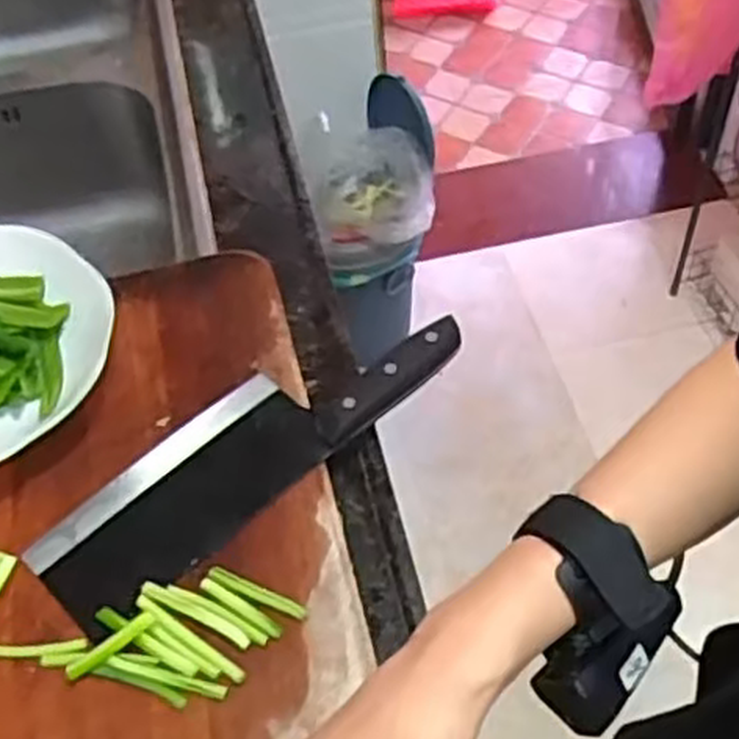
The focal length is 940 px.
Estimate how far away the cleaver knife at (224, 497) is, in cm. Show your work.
Opposite edges: (65, 610), (449, 316)
Actual span across the line of sight ~ 30.0 cm
Span in the image = sqrt((449 - 65)**2 + (610 - 316)**2) = 484 px
Distance = focal length * actual span / span in the image = 940 * 30.0 / 484 = 58.3 cm
